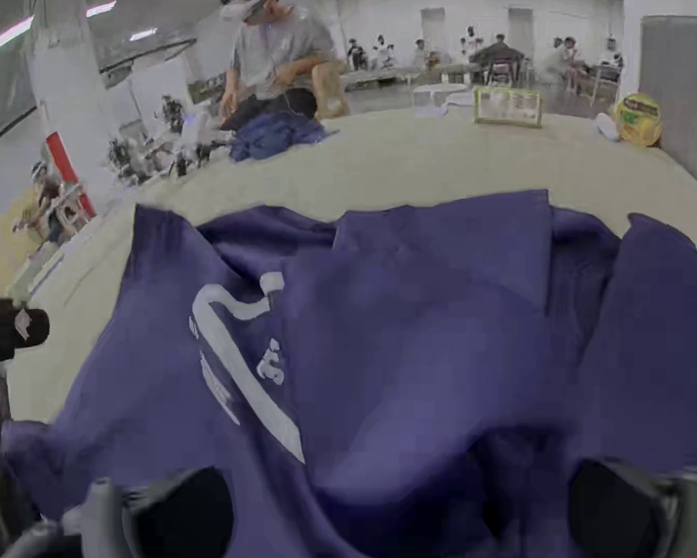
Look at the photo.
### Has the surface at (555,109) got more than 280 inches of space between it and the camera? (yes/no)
no

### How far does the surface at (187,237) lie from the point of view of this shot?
approx. 12.4 inches

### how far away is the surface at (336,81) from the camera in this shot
approx. 53.5 inches

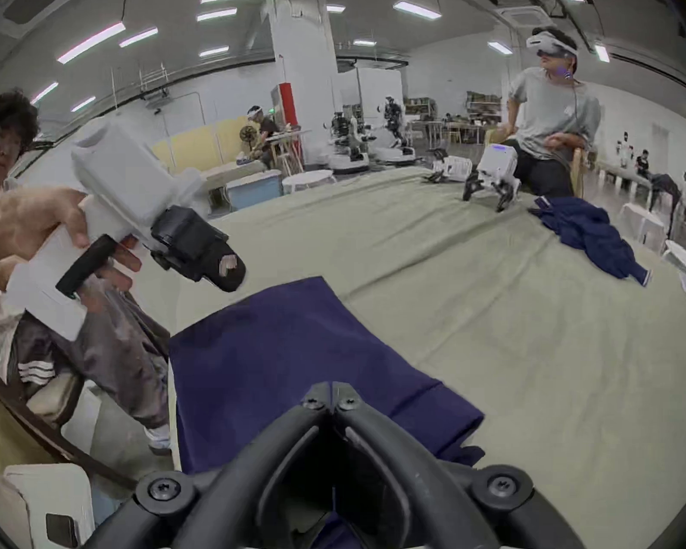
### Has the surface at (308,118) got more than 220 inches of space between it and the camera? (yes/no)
no

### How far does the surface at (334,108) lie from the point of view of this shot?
approx. 146.0 inches

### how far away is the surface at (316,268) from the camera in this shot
approx. 17.2 inches

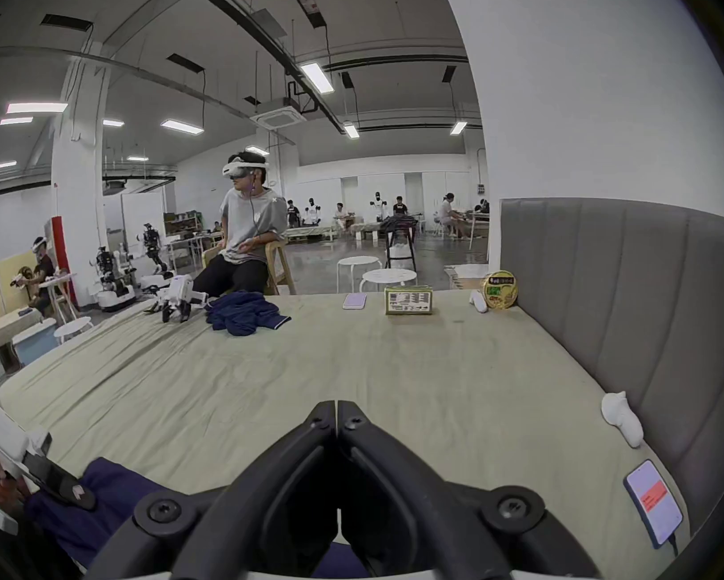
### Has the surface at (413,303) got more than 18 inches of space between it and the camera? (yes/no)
yes

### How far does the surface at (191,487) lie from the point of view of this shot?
approx. 9.1 inches

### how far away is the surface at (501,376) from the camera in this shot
approx. 18.6 inches

